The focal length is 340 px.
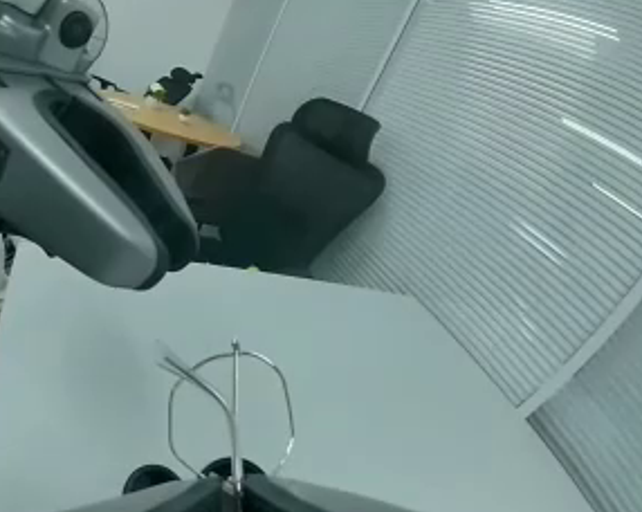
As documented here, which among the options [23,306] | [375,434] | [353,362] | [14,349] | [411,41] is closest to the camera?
[14,349]

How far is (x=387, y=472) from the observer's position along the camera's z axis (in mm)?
381

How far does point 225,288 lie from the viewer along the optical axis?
54.3 centimetres

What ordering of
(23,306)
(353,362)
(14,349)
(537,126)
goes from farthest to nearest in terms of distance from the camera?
(537,126), (353,362), (23,306), (14,349)

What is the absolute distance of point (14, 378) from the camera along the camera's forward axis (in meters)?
0.220

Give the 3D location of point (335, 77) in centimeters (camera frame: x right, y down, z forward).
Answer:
(8.4, -76.5, 141.9)

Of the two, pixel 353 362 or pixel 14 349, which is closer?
pixel 14 349

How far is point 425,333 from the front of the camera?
82.4 centimetres

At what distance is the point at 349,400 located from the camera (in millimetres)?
464

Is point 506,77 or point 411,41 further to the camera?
point 411,41

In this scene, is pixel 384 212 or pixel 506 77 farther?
pixel 384 212

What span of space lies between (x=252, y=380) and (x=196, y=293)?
0.567 feet

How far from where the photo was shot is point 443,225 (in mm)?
1007

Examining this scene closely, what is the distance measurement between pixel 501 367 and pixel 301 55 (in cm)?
159.8

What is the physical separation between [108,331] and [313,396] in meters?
0.278

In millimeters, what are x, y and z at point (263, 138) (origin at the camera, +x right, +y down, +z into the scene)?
(-292, -645, 1799)

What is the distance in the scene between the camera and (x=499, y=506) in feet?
1.398

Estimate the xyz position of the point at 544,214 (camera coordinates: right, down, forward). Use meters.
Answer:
(0.552, -0.111, 0.807)

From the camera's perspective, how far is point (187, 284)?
1.632 ft

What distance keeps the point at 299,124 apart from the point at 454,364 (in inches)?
37.42

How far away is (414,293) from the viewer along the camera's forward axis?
1.040 meters

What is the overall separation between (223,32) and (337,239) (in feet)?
7.335

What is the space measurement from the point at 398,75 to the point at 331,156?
39.0 cm
